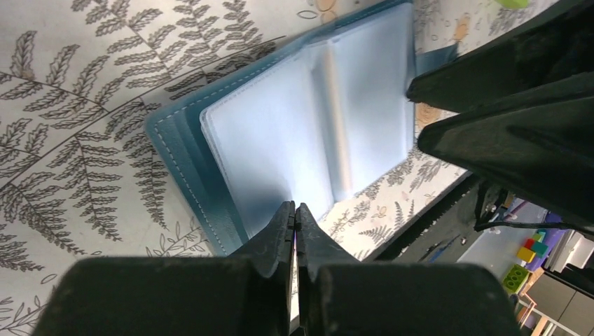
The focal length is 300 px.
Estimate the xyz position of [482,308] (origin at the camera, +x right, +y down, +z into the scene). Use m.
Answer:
(0.019, 0.014, 0.030)

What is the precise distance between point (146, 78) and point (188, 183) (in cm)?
4.2

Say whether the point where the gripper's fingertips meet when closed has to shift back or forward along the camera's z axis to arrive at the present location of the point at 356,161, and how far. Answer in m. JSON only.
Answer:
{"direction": "forward", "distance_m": 0.025}

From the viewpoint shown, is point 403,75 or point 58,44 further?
point 403,75

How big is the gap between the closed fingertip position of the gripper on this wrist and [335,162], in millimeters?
37

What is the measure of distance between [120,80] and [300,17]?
79mm

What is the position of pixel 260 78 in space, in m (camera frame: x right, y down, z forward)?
(-0.015, -0.037, 0.120)

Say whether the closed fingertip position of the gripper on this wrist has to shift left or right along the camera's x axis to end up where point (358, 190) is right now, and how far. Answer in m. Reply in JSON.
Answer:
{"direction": "right", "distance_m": 0.039}

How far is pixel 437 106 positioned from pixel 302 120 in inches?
3.44

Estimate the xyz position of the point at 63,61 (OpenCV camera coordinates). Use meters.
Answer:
(-0.071, -0.033, 0.091)

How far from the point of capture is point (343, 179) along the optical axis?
0.17 m

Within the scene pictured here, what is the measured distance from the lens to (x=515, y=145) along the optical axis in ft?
0.40

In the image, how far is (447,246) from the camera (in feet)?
1.19

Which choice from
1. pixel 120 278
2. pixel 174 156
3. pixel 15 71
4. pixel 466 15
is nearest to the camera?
pixel 120 278

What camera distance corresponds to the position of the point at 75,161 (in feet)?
0.33

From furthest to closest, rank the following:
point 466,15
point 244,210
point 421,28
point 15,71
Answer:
point 466,15, point 421,28, point 244,210, point 15,71

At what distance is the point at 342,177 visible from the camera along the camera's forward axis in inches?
6.79

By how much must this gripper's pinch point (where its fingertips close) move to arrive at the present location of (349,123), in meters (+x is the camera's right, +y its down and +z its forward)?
(0.029, -0.044, 0.010)

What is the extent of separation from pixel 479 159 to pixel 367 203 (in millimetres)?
100

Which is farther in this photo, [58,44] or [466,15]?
[466,15]

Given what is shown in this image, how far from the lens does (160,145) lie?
0.11m

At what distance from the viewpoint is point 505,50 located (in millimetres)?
150

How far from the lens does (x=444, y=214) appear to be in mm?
323

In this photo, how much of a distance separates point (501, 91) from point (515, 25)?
6.24 inches

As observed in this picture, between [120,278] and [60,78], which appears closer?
[120,278]

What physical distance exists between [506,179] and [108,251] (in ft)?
0.56

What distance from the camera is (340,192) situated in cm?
17.9
